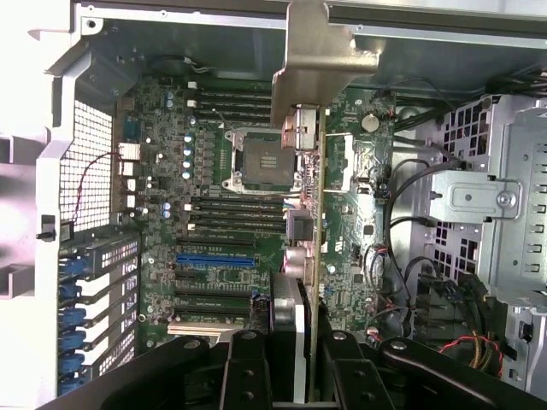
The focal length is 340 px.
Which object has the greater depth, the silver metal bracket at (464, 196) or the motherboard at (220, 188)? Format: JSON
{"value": "motherboard"}
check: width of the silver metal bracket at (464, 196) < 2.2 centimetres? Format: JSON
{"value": false}
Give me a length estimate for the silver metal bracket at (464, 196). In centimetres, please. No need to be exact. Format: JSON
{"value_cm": 8}
